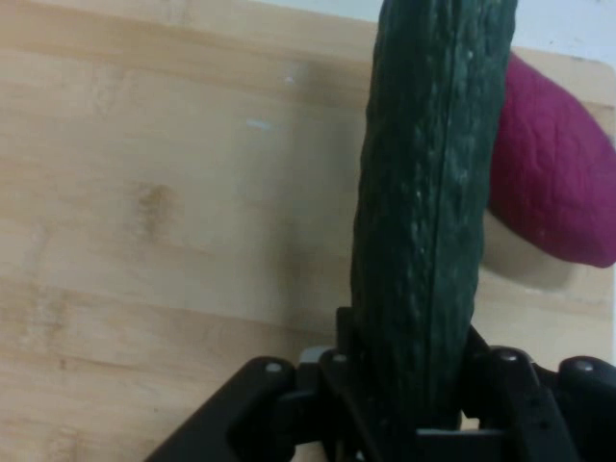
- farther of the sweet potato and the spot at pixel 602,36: The spot at pixel 602,36.
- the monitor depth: No monitor in this image.
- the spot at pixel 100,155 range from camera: 23.2 centimetres.
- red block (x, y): Not visible.
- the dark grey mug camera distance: Not found.
